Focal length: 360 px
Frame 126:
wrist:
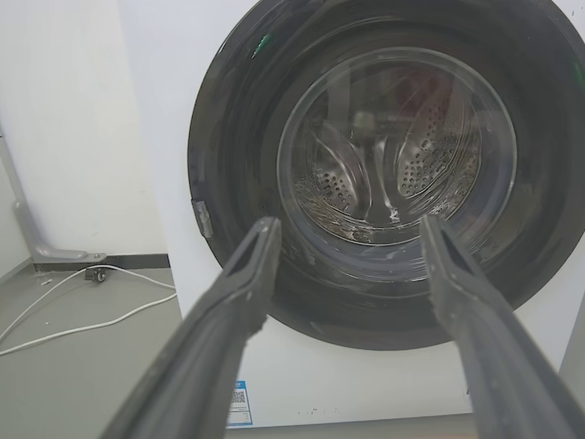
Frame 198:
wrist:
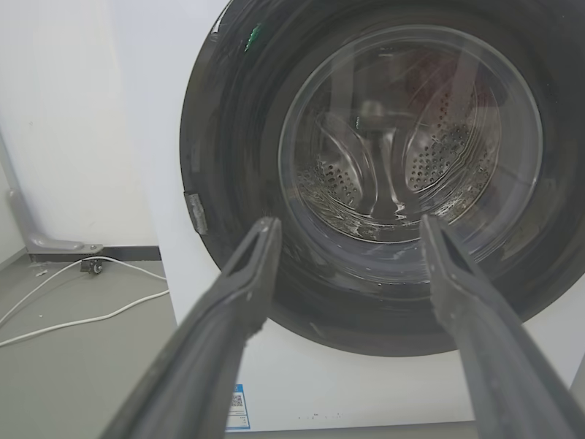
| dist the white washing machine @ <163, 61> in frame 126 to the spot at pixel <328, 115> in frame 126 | 19 cm. |
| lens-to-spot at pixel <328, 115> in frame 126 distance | 45 cm. |
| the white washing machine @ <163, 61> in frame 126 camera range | 41 cm. |
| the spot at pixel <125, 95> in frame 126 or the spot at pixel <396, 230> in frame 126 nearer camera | The spot at pixel <396, 230> in frame 126. |
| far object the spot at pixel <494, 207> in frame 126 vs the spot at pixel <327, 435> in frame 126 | The spot at pixel <327, 435> in frame 126. |
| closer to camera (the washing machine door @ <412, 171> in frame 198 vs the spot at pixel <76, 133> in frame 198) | The washing machine door @ <412, 171> in frame 198. |
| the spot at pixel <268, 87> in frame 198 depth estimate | 37 cm. |
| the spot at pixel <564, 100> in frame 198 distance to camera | 32 cm. |
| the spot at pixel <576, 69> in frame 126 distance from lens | 33 cm. |
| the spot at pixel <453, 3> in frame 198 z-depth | 30 cm. |
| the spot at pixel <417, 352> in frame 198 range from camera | 47 cm. |
